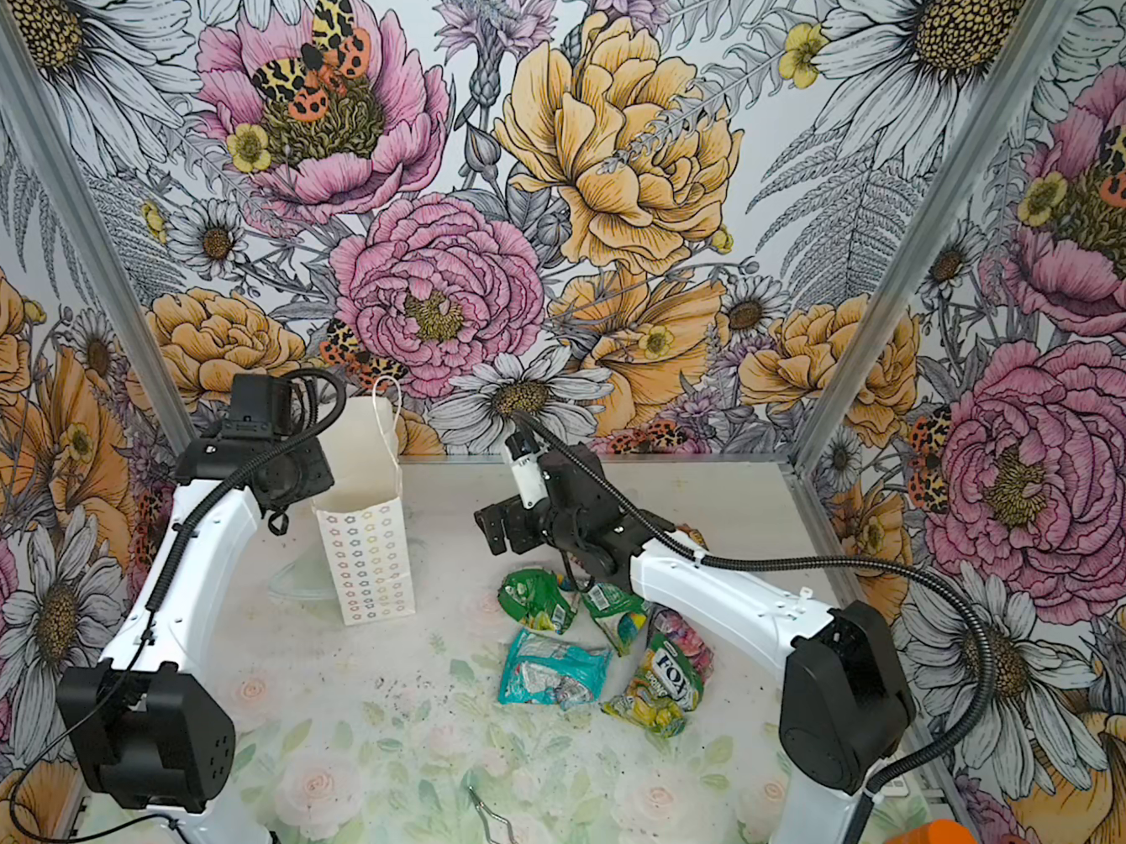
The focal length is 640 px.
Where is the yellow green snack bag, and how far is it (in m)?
(675, 668), 0.850 m
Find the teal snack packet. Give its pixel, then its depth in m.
(539, 669), 0.903 m
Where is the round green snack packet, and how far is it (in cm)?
(531, 595), 97.1 cm
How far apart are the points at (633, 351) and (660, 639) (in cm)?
50.2
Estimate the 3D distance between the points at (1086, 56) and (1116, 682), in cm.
68.0
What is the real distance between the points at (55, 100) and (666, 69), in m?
0.764
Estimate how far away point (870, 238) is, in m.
0.948
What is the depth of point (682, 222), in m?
0.930
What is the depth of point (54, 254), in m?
0.859
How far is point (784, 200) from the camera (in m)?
0.901
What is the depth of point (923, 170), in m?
0.875
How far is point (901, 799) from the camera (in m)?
0.837
